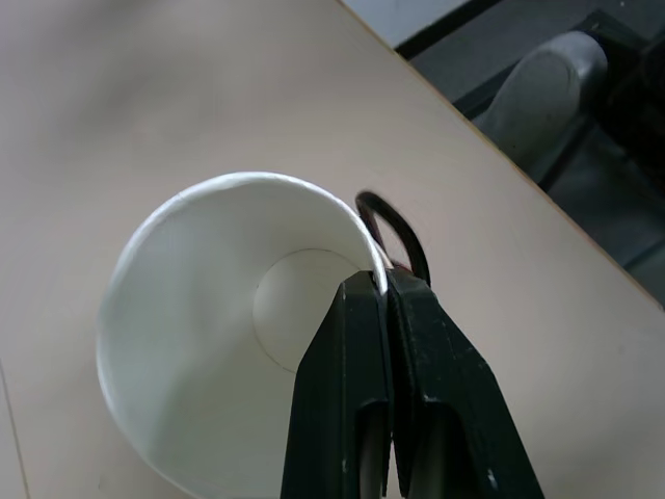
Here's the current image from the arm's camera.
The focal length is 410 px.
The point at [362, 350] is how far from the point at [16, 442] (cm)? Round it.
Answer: Roughly 36 cm
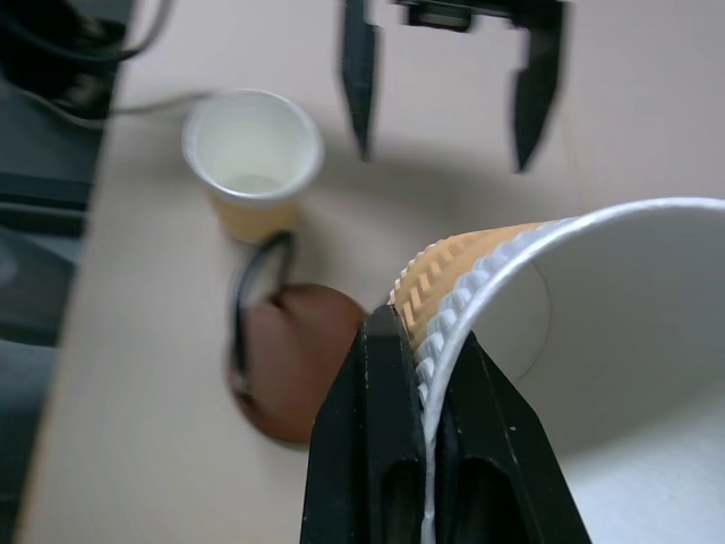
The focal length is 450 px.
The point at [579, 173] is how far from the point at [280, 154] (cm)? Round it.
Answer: Roughly 30 cm
